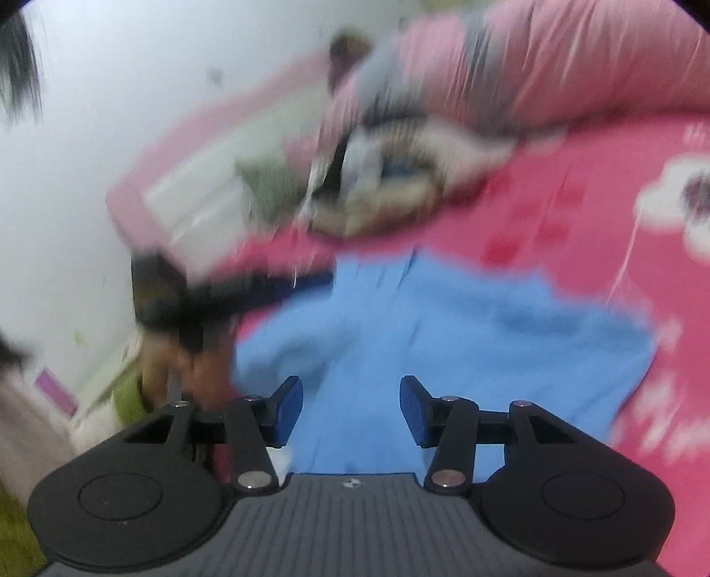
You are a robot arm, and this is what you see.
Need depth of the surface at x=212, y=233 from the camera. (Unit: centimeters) 110.3cm
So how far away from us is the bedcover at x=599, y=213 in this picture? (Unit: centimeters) 30.3cm
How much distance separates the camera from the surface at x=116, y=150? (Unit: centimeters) 89.0cm
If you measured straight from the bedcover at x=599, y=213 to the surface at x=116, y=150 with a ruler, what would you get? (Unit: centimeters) 138.2cm
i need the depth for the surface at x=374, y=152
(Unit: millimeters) 531mm
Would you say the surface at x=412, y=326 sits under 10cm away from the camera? no
